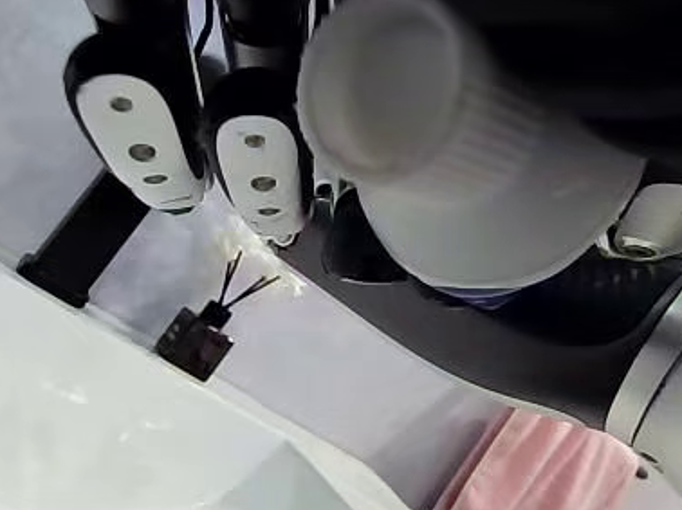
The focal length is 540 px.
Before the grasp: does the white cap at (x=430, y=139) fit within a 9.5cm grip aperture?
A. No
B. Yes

B

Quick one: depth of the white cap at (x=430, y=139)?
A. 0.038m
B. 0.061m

B

